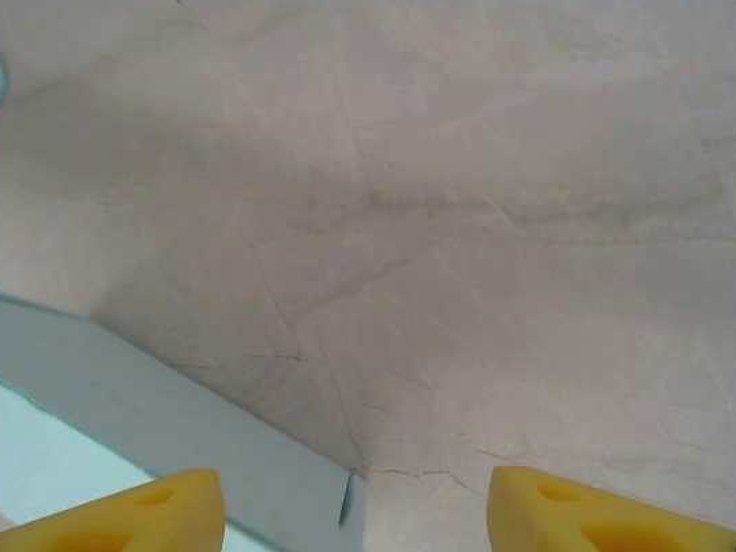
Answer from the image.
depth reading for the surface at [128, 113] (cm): 27
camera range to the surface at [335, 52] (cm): 27
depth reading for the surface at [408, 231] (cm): 25
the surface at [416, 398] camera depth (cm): 24
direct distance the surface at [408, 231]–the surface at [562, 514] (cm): 19
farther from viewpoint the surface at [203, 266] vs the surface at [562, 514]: surface at [203, 266]
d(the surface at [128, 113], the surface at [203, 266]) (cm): 9
